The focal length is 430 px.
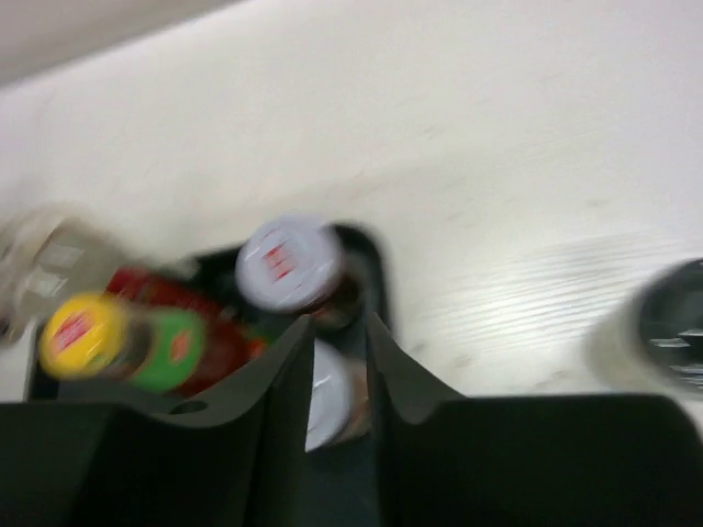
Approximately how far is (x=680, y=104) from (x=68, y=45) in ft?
2.259

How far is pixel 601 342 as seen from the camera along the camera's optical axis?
29.1cm

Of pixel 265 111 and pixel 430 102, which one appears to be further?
pixel 265 111

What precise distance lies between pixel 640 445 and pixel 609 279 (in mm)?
314

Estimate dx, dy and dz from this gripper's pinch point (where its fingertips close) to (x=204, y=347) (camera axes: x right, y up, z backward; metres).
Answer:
(-0.071, -0.022, -0.072)

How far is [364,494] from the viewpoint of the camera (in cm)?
29.9

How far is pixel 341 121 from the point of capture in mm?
403

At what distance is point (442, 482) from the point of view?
0.044 metres

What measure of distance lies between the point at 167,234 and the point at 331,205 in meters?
0.168

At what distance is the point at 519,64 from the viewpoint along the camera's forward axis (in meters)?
0.371

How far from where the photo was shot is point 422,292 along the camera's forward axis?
335 millimetres

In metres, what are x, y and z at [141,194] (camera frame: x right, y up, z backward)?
(-0.220, 0.075, -0.445)

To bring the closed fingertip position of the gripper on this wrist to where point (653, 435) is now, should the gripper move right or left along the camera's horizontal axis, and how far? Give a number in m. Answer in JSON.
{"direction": "right", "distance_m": 0.027}

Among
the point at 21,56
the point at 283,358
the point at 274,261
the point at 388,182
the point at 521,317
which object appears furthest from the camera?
the point at 21,56

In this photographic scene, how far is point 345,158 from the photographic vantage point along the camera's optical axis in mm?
390

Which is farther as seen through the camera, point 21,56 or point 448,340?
point 21,56

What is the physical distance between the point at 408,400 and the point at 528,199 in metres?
0.297

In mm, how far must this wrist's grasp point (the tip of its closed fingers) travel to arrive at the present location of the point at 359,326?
193

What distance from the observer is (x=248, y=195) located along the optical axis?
16.02 inches

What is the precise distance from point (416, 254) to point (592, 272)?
12.7 centimetres

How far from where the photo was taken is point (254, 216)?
1.306ft

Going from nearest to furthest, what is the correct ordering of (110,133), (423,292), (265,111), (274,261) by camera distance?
(274,261), (423,292), (265,111), (110,133)

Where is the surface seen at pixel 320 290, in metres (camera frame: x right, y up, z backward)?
(-0.020, -0.014, -0.260)

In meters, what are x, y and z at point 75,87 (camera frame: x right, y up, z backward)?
(-0.345, 0.223, -0.528)

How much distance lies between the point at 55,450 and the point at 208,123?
467 millimetres

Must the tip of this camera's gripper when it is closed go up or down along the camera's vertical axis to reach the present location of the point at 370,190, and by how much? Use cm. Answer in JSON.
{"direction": "up", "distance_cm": 8.6}

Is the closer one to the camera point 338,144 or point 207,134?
point 338,144
